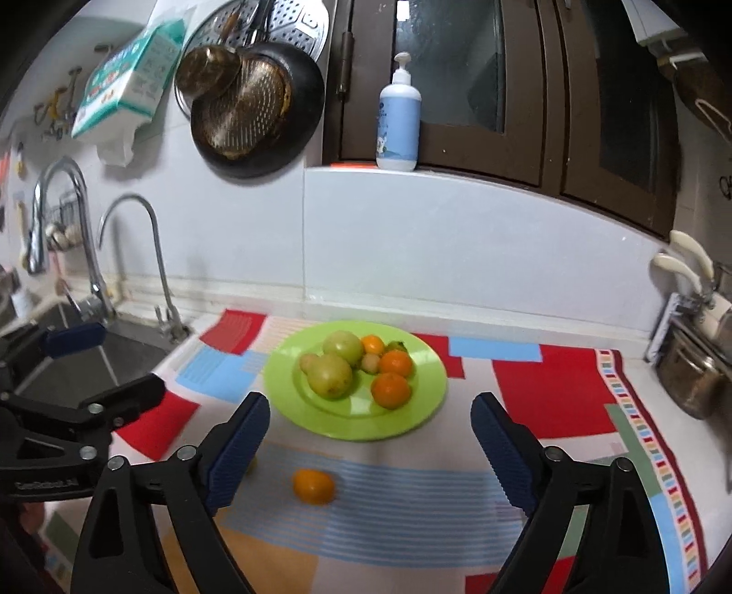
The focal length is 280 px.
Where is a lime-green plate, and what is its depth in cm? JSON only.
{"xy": [284, 366], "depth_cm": 33.6}
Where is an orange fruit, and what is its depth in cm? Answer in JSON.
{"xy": [314, 487], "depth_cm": 18.8}
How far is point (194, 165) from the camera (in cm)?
36.4
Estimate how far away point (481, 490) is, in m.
0.209
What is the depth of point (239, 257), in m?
0.435
